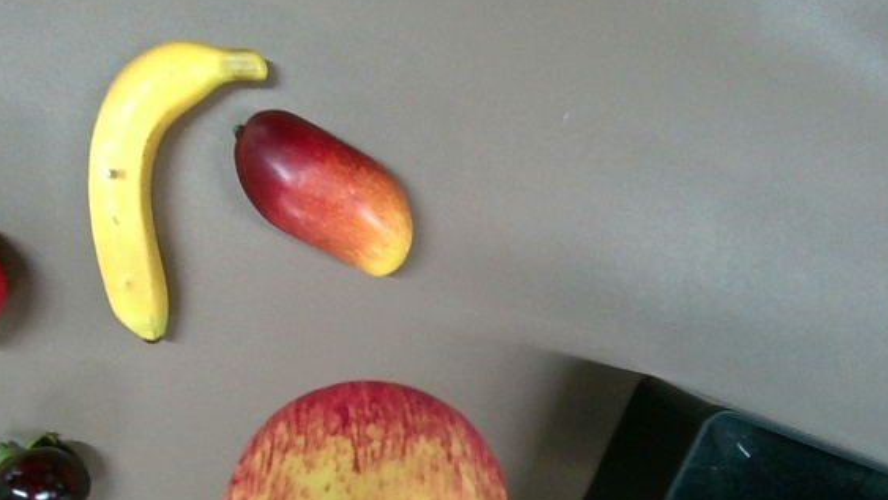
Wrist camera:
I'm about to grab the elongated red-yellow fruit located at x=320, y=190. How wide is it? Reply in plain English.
I'd say 6.0 centimetres.
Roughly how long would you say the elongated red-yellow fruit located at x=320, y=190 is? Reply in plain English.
Probably 11.6 centimetres.
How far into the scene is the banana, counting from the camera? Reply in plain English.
35.2 centimetres.
